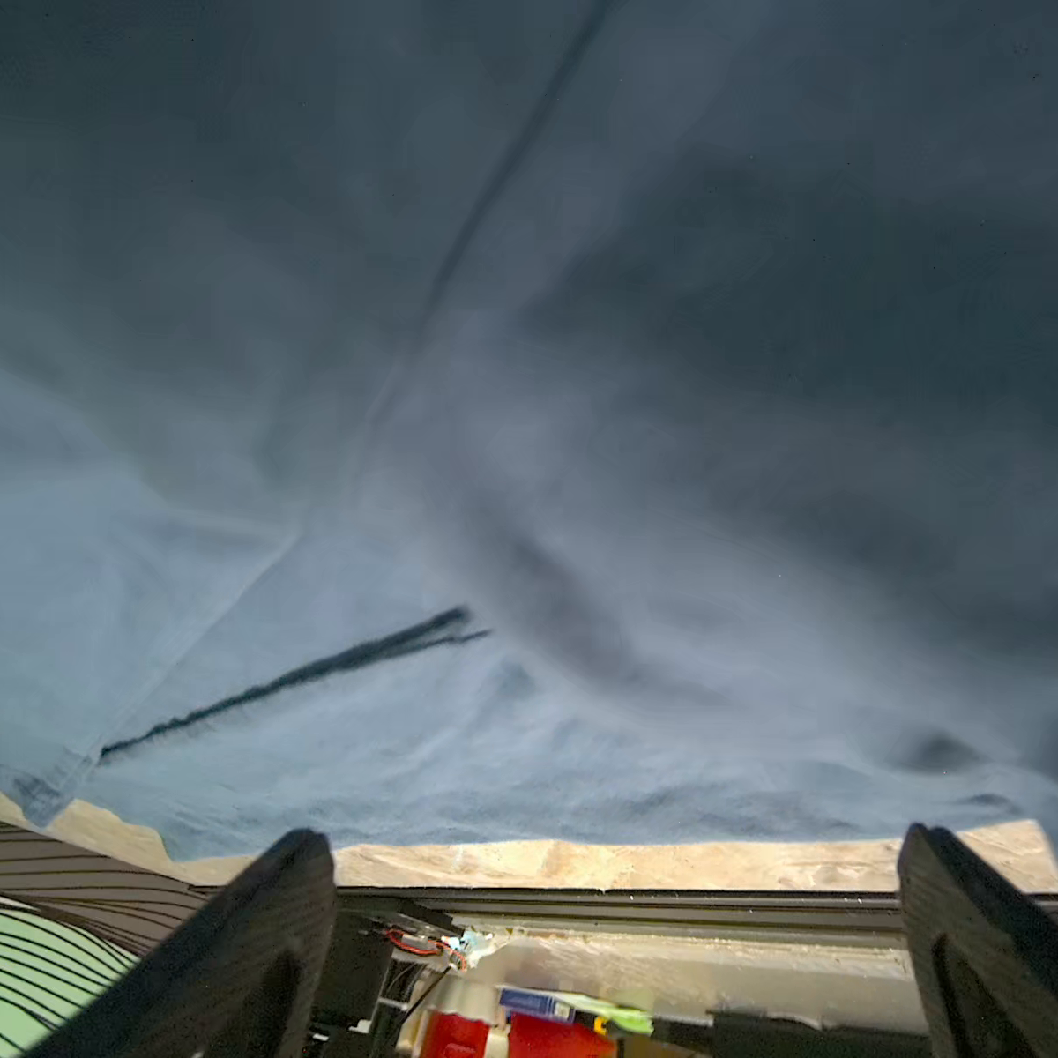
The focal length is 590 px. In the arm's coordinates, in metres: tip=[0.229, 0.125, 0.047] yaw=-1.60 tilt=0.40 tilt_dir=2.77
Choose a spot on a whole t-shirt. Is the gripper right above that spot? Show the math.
Whole t-shirt: at (846, 358)
Going straight down, the gripper lands at: (638, 631)
Offset right in the picture ~ 0.023 m
Offset up in the picture ~ 0.063 m
Picture right, in the arm's axes = (cos(yaw), sin(yaw)) = (cos(-1.60), sin(-1.60)) = (-0.029, -1.000)
Picture up, in the arm's axes = (-sin(yaw), cos(yaw)) = (1.000, -0.029)
Move = offset right * picture right + offset up * picture up = 0.023 * (-0.029, -1.000) + 0.063 * (1.000, -0.029) = (0.062, -0.025) m
Target = tip + move = (0.229, 0.125) + (0.062, -0.025) = (0.291, 0.100) m
Distance to move = sqrt(0.062**2 + (-0.025)**2) = 0.067 m
Lined up (within 0.02 m)? 0.067 >= 0.02, so no
